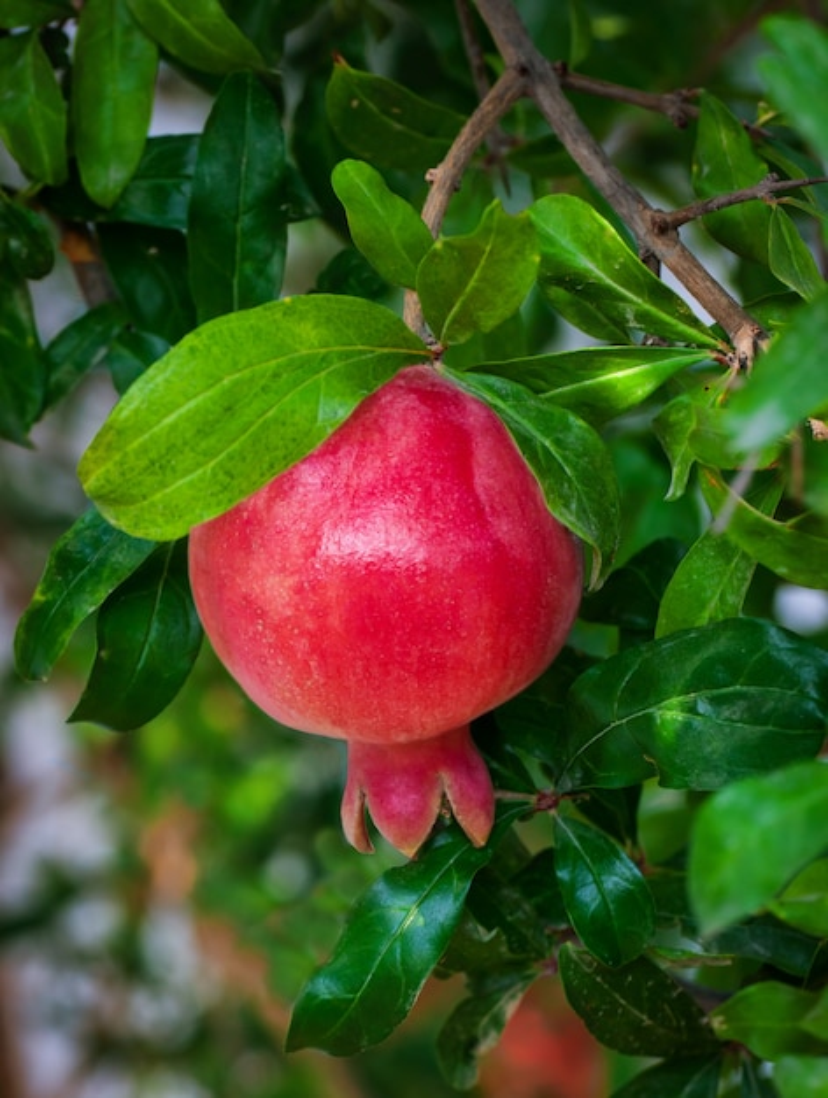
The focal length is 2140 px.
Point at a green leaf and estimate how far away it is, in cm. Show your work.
Location: (237, 407)
Opposite edges: (93, 499), (392, 313)
Size in the image = √((392 - 93)² + (499 - 313)²) = 352 px
True size ≈ 6.9 cm
Distance = focal length · true size / size in the image = 2140 · 6.9 / 352 = 41.9 cm
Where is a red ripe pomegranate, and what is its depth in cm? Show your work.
Location: (393, 597)
Opposite edges: (369, 849), (407, 369)
Size in the image = √((407 - 369)² + (849 - 369)²) = 482 px
True size ≈ 9.9 cm
Distance = focal length · true size / size in the image = 2140 · 9.9 / 482 = 44.0 cm
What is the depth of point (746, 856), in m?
0.352
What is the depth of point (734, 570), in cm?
45.7
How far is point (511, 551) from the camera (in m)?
0.438
